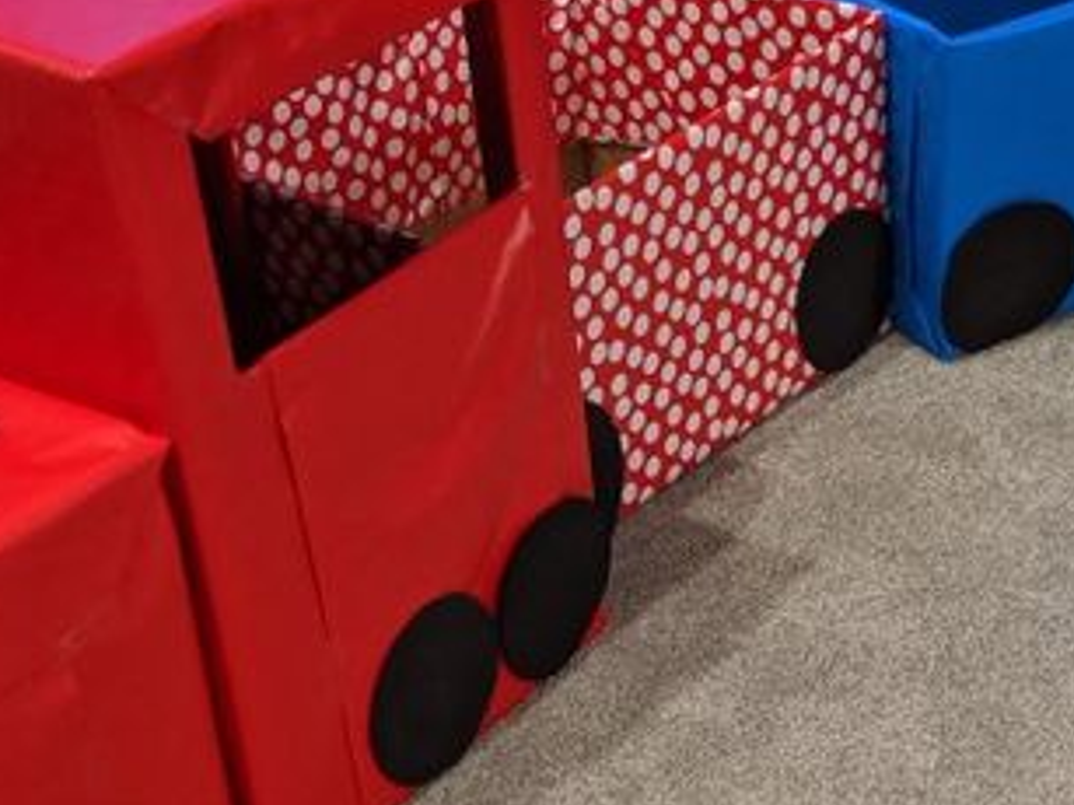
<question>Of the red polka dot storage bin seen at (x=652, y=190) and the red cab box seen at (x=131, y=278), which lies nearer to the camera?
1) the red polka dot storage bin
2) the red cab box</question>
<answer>2</answer>
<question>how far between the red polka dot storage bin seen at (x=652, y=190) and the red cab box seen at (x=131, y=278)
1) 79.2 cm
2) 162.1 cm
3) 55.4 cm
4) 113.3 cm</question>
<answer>3</answer>
